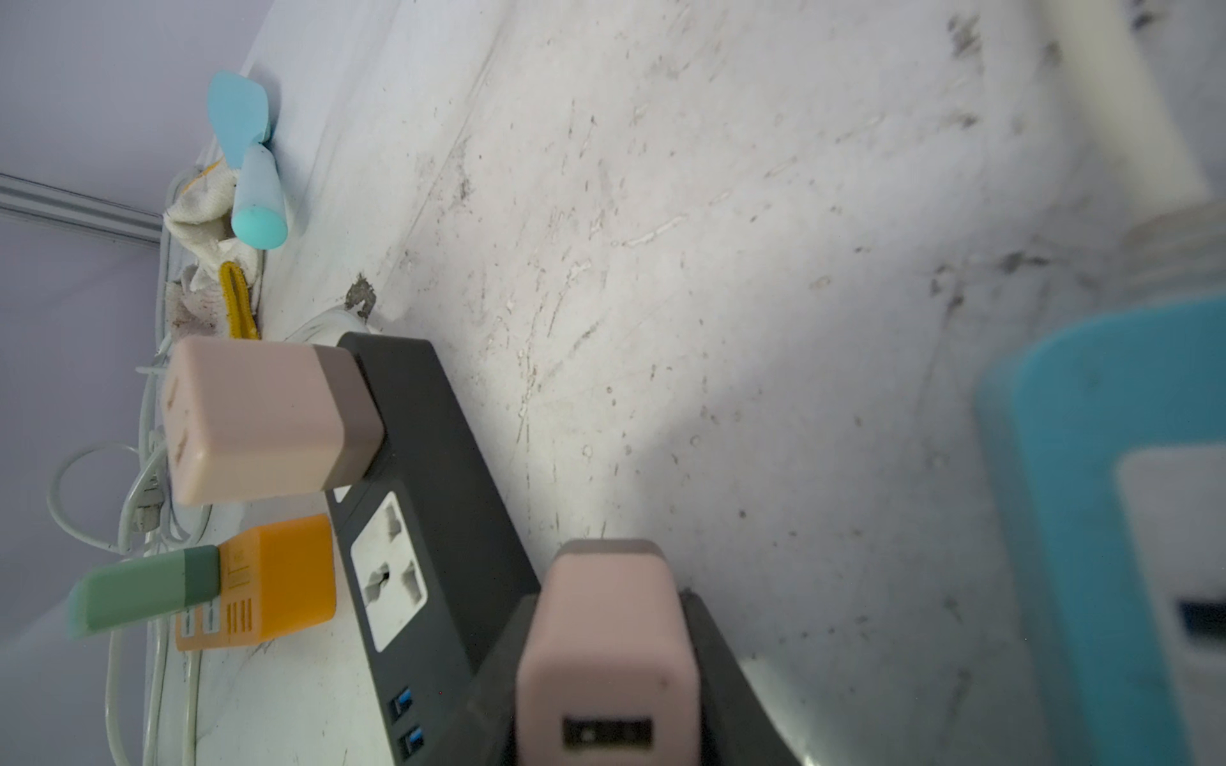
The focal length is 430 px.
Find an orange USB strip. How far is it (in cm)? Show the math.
Location: (278, 581)
Edge pixels: (243, 532), (263, 641)
Apparent span = sqrt((263 - 243)^2 + (641 - 532)^2) = 111 px
Actual span ≈ 4.9 cm
Depth = focal length * actual span / apparent span = 430 * 4.9 / 111 = 19.0 cm
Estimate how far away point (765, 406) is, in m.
0.100
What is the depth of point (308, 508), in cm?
24.3
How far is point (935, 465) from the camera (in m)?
0.081
